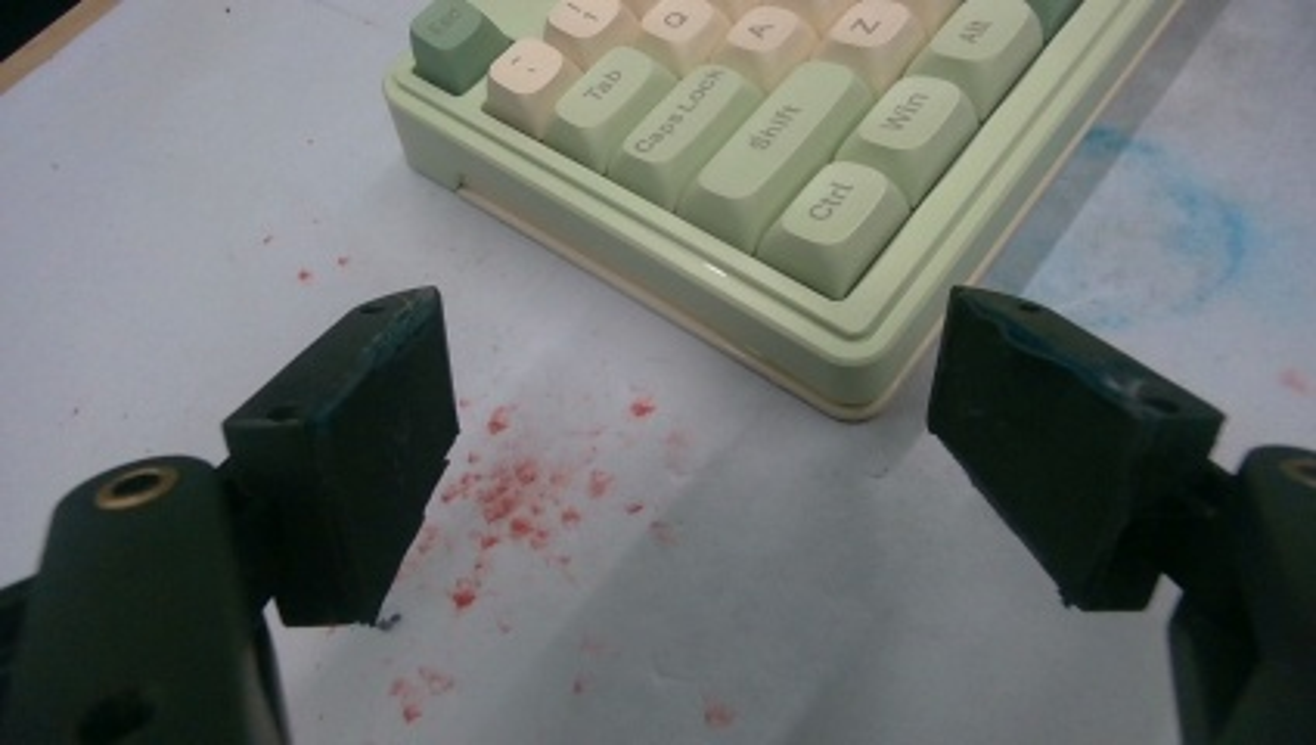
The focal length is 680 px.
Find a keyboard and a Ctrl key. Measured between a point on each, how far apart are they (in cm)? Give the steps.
Keyboard: pixel (783, 162), depth ≈ 12.0 cm
Ctrl key: pixel (842, 218), depth ≈ 11.3 cm
Offset in the image plane ≈ 1.4 cm
Depth offset = 12.0 - 11.3 = 0.7 cm
Straight-line distance = √(offset in the image plane² + depth offset²) = √(1.4² + 0.7²) = 1.6 cm
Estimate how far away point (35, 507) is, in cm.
16.8
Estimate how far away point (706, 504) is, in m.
0.126
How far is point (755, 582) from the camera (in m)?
0.117
